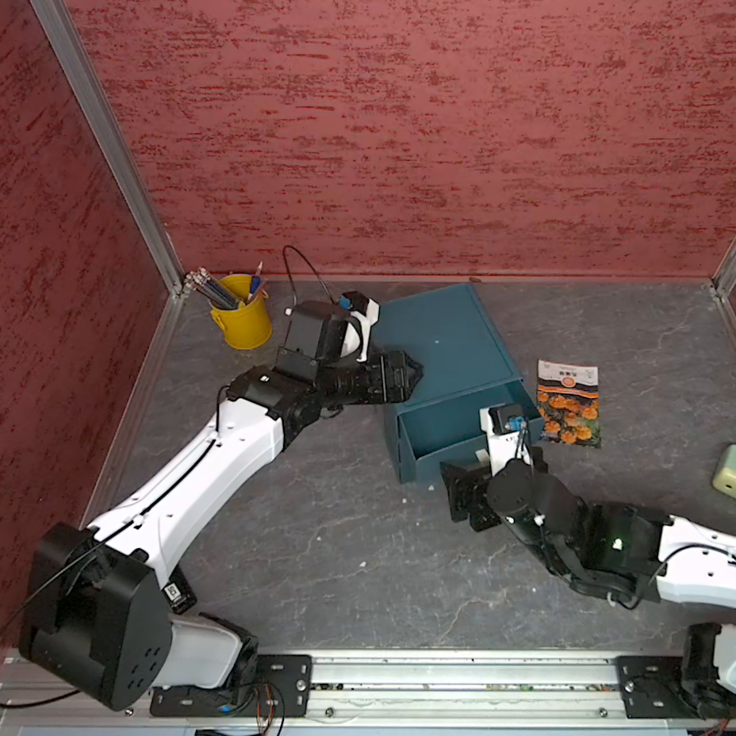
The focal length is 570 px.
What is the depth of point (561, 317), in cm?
117.7
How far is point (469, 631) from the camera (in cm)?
80.0
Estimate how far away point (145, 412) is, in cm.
103.9
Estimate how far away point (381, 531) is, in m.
0.893
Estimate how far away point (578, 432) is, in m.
0.999
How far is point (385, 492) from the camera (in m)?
0.932
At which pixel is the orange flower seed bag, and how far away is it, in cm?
(568, 393), 105.7 cm
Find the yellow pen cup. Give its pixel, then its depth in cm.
(243, 327), 105.4 cm
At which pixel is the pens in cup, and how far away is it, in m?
(197, 280), 0.985 m
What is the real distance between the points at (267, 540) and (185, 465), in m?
0.437
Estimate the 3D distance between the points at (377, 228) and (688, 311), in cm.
66.4
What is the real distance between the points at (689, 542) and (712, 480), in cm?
48.7
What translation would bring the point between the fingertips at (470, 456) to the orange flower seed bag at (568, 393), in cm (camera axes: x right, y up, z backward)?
20.3, 5.1, -30.0
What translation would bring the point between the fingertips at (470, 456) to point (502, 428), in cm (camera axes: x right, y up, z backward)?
2.6, 5.7, 12.0
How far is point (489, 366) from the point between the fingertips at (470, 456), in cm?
13.6
